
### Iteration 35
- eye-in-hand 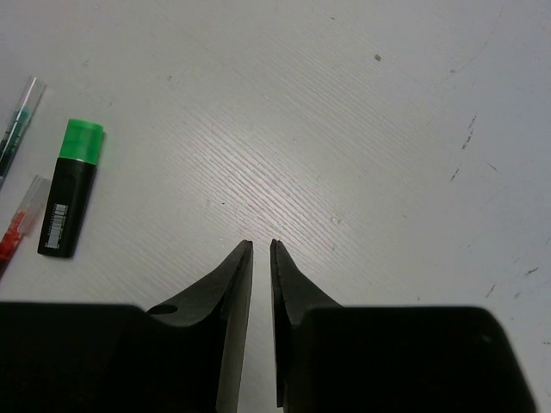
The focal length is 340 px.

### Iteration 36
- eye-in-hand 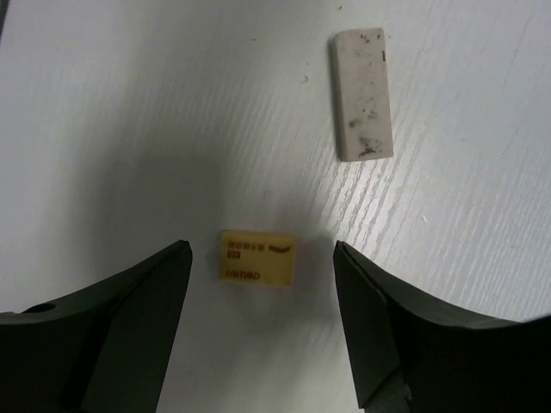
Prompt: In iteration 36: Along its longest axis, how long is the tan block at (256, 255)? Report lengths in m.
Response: 0.033 m

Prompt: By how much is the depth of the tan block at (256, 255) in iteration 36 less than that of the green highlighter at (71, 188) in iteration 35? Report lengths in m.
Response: 0.102 m

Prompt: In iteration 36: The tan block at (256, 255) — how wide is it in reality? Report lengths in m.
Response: 0.023 m

